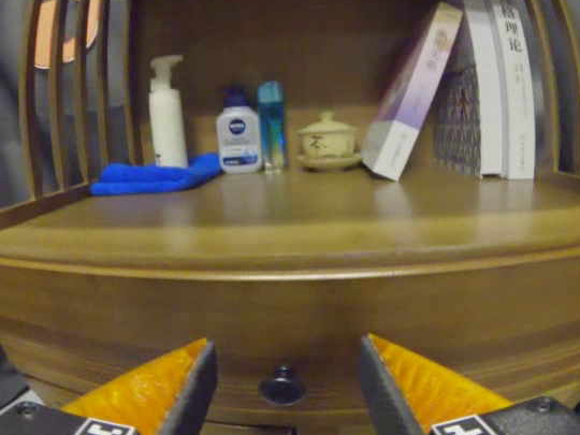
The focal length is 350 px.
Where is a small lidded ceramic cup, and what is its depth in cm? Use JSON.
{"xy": [328, 140], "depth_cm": 41.9}
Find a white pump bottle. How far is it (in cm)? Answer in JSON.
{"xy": [168, 115], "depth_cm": 43.4}
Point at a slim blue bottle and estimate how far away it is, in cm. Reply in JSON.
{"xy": [272, 124], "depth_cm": 46.6}
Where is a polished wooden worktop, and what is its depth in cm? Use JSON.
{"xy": [318, 228], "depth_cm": 21.0}
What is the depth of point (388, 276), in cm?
15.5
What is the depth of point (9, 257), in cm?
19.1
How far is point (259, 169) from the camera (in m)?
0.488
